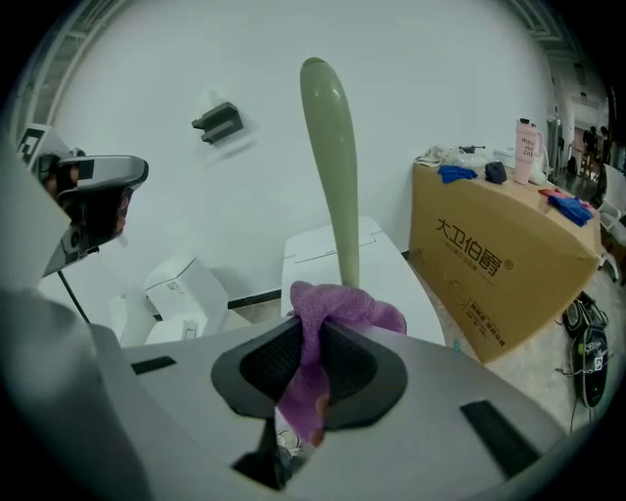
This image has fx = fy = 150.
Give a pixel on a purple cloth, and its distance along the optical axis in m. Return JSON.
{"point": [342, 306], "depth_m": 0.106}
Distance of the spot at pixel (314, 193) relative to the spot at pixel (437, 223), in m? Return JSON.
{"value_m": 0.572}
